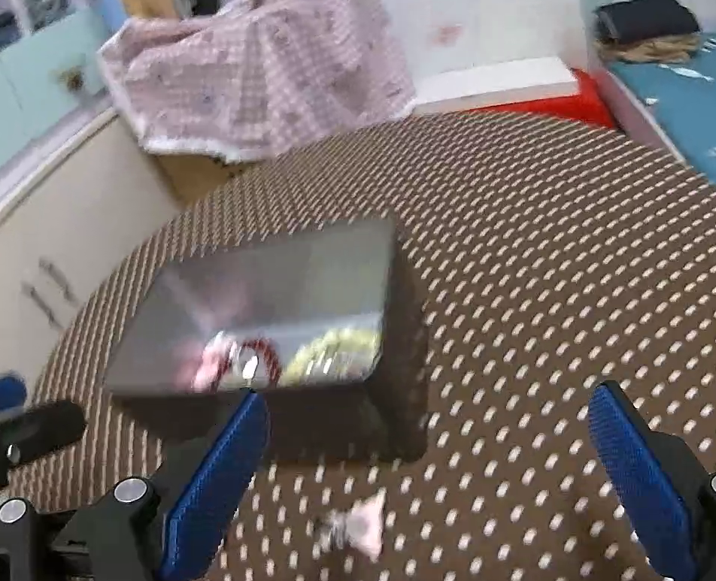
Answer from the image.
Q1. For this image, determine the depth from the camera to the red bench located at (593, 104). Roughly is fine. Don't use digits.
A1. One thousand one hundred seventy-five millimetres.

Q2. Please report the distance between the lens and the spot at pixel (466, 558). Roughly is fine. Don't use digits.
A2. One hundred fifty-six millimetres.

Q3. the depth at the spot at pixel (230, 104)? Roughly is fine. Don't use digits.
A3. Nine hundred thirty-four millimetres.

